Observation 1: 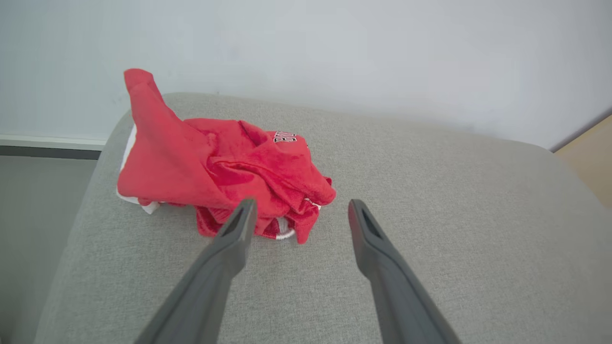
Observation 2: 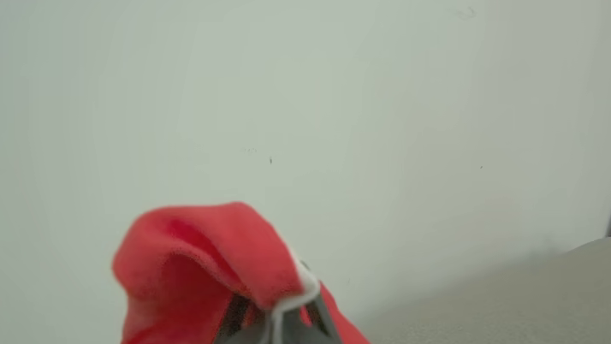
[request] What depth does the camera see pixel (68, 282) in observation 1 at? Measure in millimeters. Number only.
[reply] 182
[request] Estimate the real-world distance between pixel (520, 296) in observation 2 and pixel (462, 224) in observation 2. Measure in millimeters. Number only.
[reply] 227
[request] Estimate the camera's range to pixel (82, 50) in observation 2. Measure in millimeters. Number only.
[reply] 474
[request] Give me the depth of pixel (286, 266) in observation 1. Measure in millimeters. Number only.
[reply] 220
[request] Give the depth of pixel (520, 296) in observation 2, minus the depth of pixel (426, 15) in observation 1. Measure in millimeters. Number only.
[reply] 366
